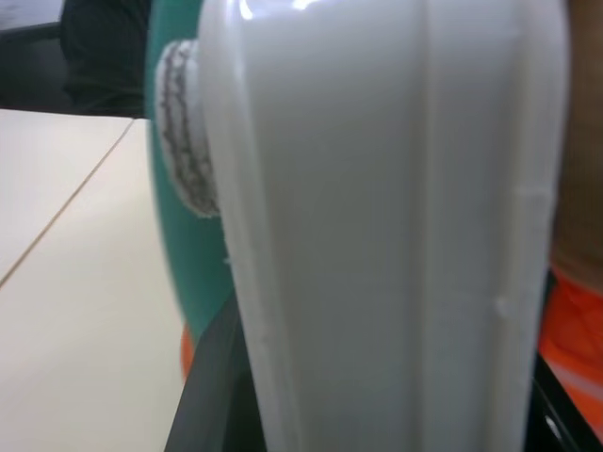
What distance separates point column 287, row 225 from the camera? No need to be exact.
5 centimeters
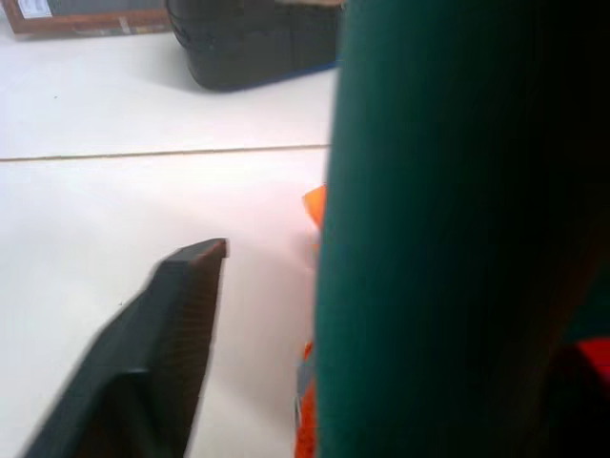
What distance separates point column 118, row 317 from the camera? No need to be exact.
7 centimeters
